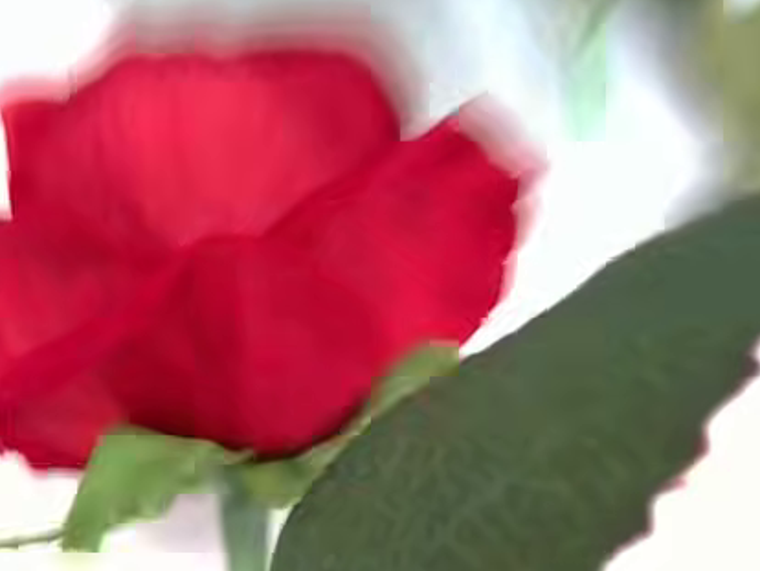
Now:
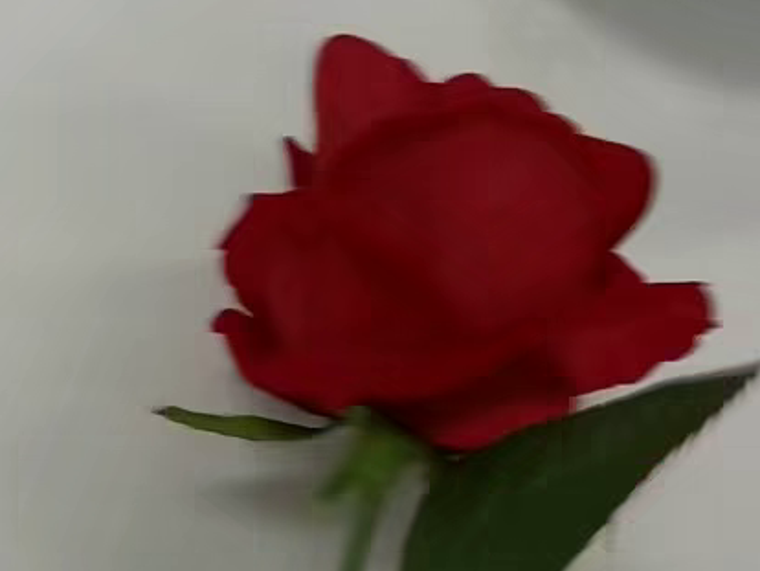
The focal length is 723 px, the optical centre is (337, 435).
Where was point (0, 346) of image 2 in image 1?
out of view
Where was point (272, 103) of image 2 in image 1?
out of view
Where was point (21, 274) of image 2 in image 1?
out of view
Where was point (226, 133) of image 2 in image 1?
out of view
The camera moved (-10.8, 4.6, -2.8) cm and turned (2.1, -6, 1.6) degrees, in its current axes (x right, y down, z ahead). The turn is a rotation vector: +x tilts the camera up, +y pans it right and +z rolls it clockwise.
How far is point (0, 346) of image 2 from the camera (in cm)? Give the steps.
In image 1: out of view, so can't triangulate
Depth by eye ≈ 16.2 cm
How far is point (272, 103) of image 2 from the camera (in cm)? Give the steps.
In image 1: out of view, so can't triangulate
Depth by eye ≈ 18.5 cm
